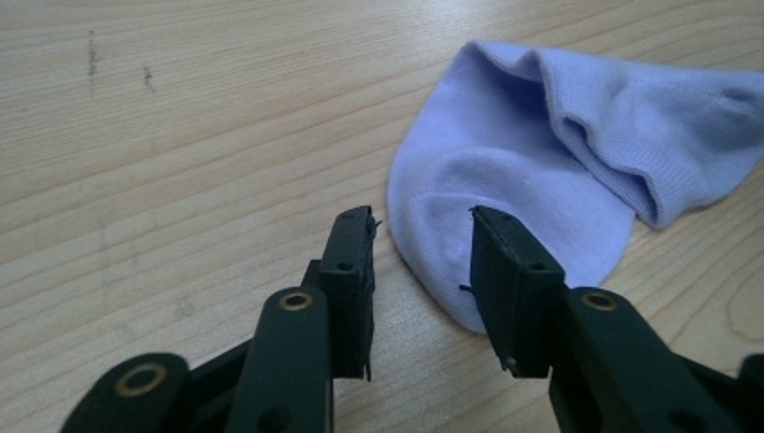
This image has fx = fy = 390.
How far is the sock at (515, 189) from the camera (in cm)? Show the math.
Actual size ≈ 9.7 cm
Endpoints: (390, 175), (685, 210)
Size in the image = sqrt((685 - 390)^2 + (210 - 175)^2) = 297 px
Distance from the camera = focal length * actual size / size in the image = 390 * 9.7 / 297 = 12.7 cm
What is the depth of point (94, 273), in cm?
11.9
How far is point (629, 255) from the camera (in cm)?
12.4
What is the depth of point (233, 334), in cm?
11.1
